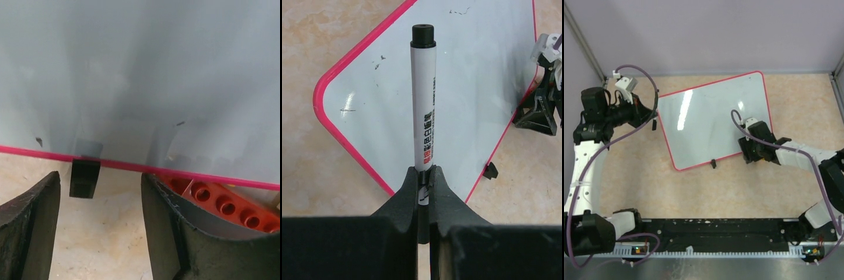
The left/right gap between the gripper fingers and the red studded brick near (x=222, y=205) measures 7.3 cm right.
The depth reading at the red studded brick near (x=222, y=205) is 15.2 cm.
